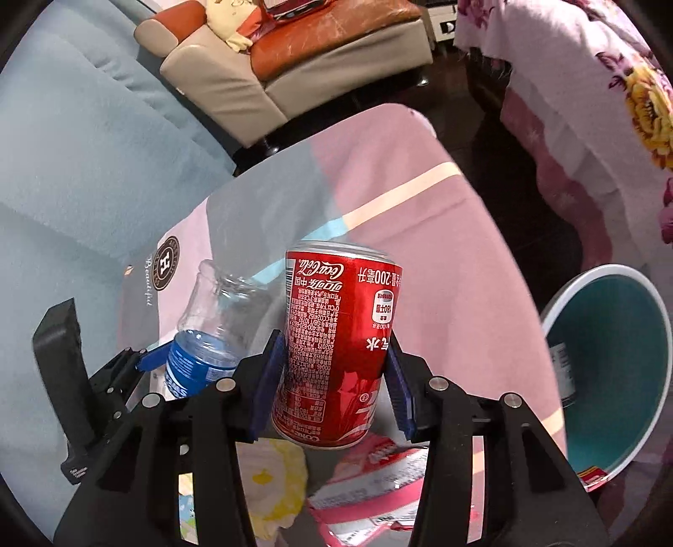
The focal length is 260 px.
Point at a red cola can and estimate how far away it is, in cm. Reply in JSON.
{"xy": [342, 287], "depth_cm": 9.6}
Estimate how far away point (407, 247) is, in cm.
18.3
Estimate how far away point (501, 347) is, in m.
0.136
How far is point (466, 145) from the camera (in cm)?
73.7
